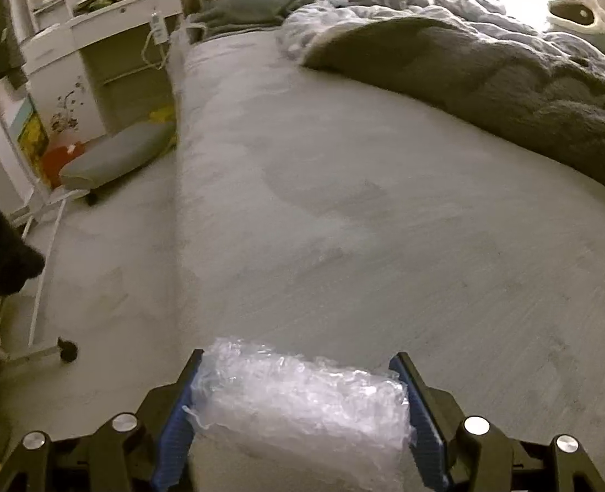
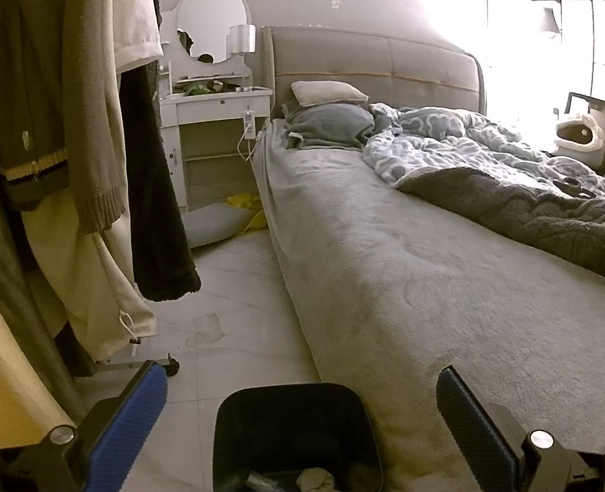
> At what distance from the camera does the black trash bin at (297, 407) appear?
approximately 0.498 m
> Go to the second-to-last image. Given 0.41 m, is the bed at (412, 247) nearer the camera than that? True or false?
true
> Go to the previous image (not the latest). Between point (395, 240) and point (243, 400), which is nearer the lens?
point (243, 400)
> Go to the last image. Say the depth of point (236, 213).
approximately 1.622 m
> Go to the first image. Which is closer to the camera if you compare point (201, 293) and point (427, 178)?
point (201, 293)
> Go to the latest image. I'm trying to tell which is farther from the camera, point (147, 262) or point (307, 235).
point (307, 235)
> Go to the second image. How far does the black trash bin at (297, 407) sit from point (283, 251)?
approximately 0.638 m
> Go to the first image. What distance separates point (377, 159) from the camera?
approximately 0.268 m
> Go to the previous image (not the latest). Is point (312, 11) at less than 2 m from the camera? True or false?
true
